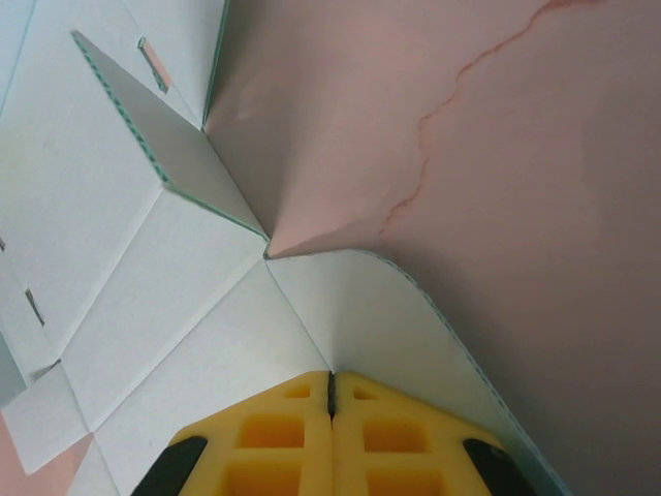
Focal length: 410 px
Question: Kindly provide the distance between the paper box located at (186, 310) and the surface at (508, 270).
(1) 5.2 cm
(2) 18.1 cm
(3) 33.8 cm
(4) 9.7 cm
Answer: (4)

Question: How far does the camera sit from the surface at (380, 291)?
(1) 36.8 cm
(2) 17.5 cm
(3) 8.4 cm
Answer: (3)

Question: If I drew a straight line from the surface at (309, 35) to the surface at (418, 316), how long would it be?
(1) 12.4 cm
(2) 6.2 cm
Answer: (2)

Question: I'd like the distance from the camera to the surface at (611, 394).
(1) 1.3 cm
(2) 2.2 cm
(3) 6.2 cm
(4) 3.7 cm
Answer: (3)

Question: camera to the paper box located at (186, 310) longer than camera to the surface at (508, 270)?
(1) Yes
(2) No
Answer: (1)

